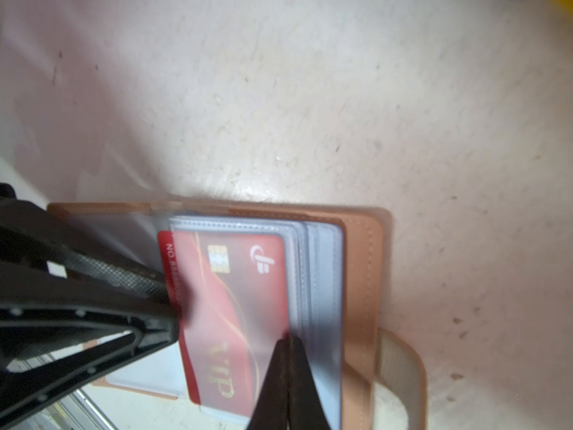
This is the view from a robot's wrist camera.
* **pixel x=564, y=247 depth (from camera) (cm):** 6.2
* **d(pixel x=456, y=153, pixel x=545, y=299) (cm):** 4.7
* **point-to-point distance pixel x=389, y=381–pixel x=76, y=242 (cm):** 13.5
* **sensor-to-pixel x=565, y=362 distance (cm):** 6.9
* **depth reading for pixel x=545, y=299 (cm):** 6.7
* **pixel x=60, y=27 camera range (cm):** 11.0
* **pixel x=76, y=242 z-depth (cm):** 10.0
